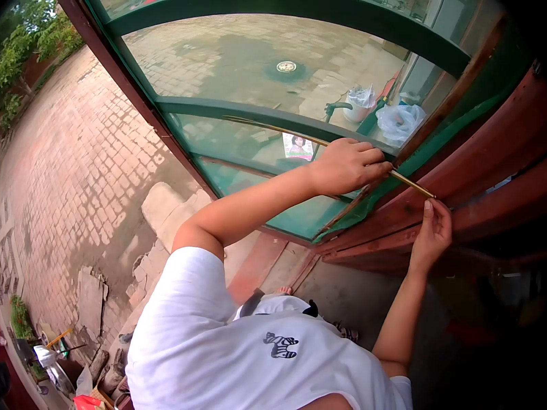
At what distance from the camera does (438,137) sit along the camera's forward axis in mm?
194

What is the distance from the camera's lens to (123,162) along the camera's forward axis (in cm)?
223.8

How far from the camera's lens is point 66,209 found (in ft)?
7.11

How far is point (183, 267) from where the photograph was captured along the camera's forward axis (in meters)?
0.23

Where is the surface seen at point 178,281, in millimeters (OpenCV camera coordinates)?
(-106, 87, 209)

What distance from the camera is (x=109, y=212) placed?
2.04 m

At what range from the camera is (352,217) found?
57.4cm

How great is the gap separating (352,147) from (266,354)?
0.29 meters

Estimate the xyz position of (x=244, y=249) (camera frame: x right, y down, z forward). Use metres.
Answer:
(-0.223, 0.344, 1.581)

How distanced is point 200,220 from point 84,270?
9.608ft

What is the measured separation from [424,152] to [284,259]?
1364 millimetres

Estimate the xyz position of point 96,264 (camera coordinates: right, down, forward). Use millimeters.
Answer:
(-2184, 735, 1842)

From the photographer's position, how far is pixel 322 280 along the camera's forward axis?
57.09 inches

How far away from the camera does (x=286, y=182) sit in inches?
12.57

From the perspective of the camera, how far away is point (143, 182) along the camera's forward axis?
2093mm
